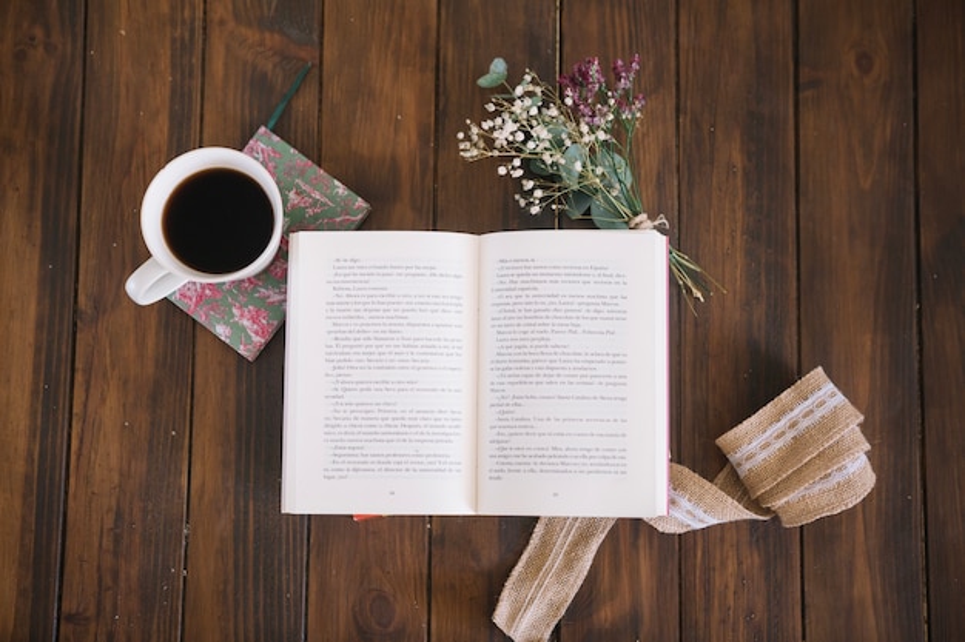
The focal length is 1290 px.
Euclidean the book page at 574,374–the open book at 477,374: 0.069 m.
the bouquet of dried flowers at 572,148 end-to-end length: 0.237 m.
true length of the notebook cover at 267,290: 0.148 m.
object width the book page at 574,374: 0.131 m.
